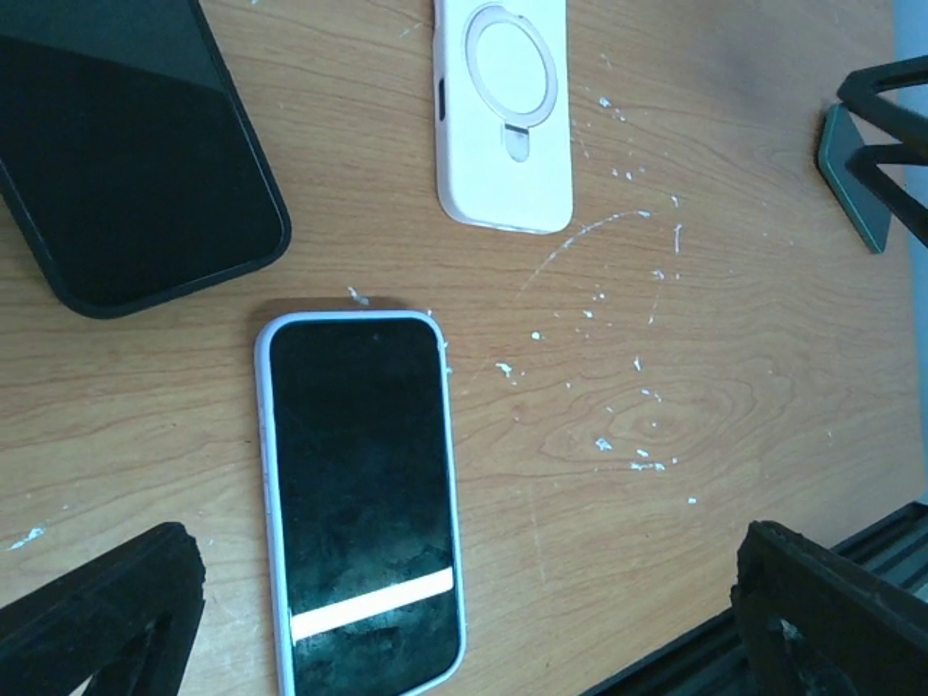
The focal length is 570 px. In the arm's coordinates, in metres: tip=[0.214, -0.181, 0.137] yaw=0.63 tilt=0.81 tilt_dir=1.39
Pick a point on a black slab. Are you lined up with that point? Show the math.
Black slab: at (131, 160)
Spot straight below the gripper: (244, 474)
Error right in the image ~ -0.041 m
Error up in the image ~ 0.100 m
Image right, in the arm's axes = (cos(yaw), sin(yaw)) = (cos(0.63), sin(0.63)) = (0.808, 0.589)
Image up, in the arm's axes = (-sin(yaw), cos(yaw)) = (-0.589, 0.808)
Move = error right * image right + error up * image up = -0.041 * (0.808, 0.589) + 0.100 * (-0.589, 0.808) = (-0.092, 0.057) m
New position = tip + move = (0.214, -0.181) + (-0.092, 0.057) = (0.122, -0.124) m
Distance to move = sqrt((-0.092)**2 + 0.057**2) = 0.108 m
Lined up (within 0.02 m)? 0.108 >= 0.02, so no
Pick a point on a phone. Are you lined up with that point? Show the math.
Phone: at (363, 493)
Spot straight below the gripper: (244, 474)
Error right in the image ~ 0.041 m
Error up in the image ~ -0.009 m
Image right, in the arm's axes = (cos(yaw), sin(yaw)) = (cos(0.63), sin(0.63)) = (0.808, 0.589)
Image up, in the arm's axes = (-sin(yaw), cos(yaw)) = (-0.589, 0.808)
Move = error right * image right + error up * image up = 0.041 * (0.808, 0.589) + (-0.009) * (-0.589, 0.808) = (0.038, 0.017) m
New position = tip + move = (0.214, -0.181) + (0.038, 0.017) = (0.252, -0.164) m
Distance to move = sqrt(0.038**2 + 0.017**2) = 0.042 m
Lined up (within 0.02 m)? 0.042 >= 0.02, so no
